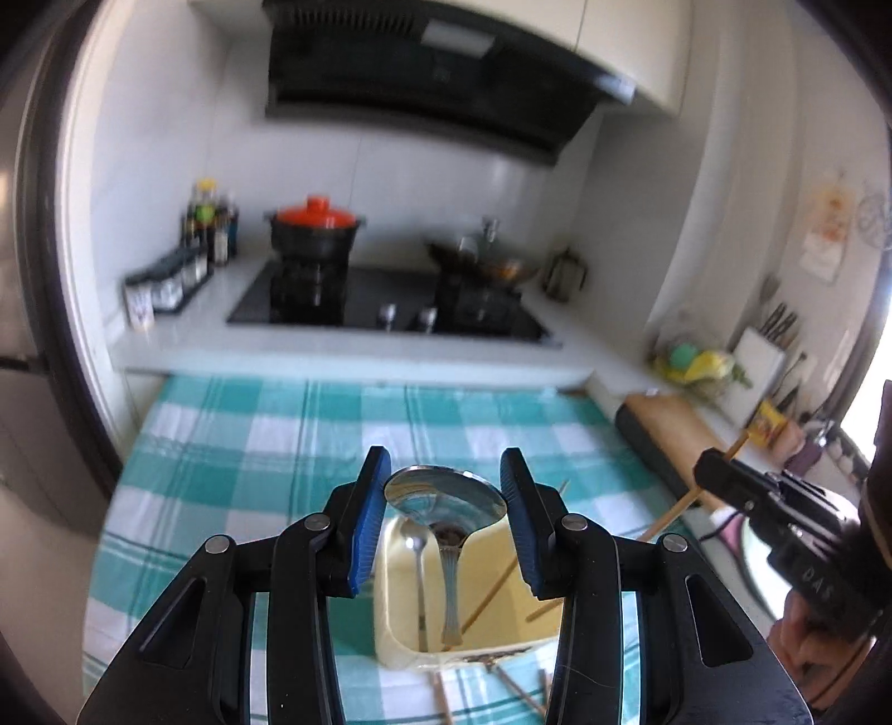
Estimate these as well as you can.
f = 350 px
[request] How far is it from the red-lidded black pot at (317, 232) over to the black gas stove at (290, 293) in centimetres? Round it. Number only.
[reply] 15
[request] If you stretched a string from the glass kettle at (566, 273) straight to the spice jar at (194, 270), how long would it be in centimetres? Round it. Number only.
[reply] 112
